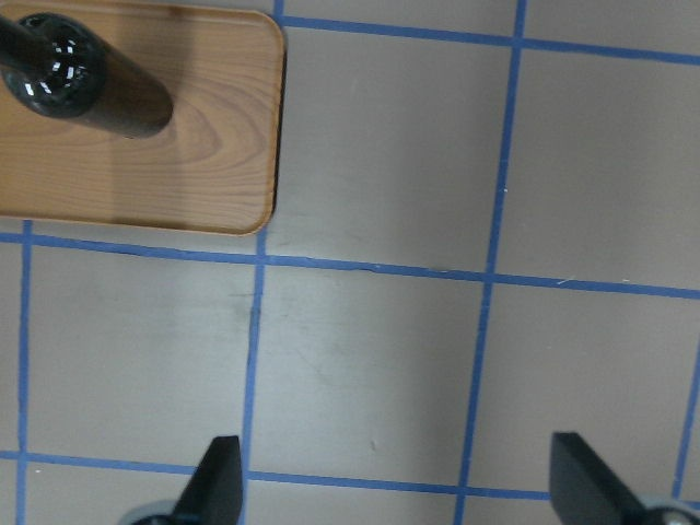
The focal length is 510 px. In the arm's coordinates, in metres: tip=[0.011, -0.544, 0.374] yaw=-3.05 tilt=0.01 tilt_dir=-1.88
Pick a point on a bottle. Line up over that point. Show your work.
Bottle: at (59, 68)
Going straight down, the gripper lands at: (363, 284)
Offset right in the picture ≈ -0.204 m
Offset up in the picture ≈ 0.171 m
Picture right, in the arm's axes = (cos(yaw), sin(yaw)) = (cos(-3.05), sin(-3.05)) = (-0.996, -0.091)
Picture up, in the arm's axes = (-sin(yaw), cos(yaw)) = (0.091, -0.996)
Move = offset right × picture right + offset up × picture up = -0.204 × (-0.996, -0.091) + 0.171 × (0.091, -0.996) = (0.219, -0.152) m
Goal = tip + move = (0.011, -0.544) + (0.219, -0.152) = (0.230, -0.696) m
Distance to move = √(0.219² + (-0.152)²) = 0.267 m
Lined up before the move (within 0.02 m)? 0.267 ≥ 0.02, so no
